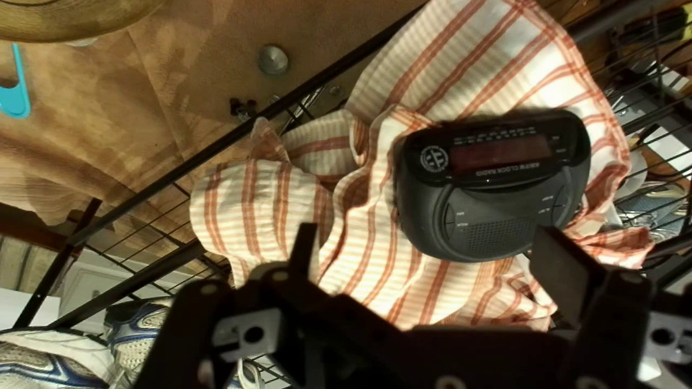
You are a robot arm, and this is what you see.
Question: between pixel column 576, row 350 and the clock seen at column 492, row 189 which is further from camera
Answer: the clock seen at column 492, row 189

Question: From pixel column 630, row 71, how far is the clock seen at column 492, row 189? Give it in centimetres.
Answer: 49.2 centimetres

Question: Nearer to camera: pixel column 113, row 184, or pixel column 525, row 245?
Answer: pixel column 525, row 245

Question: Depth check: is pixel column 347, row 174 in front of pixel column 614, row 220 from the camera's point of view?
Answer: yes

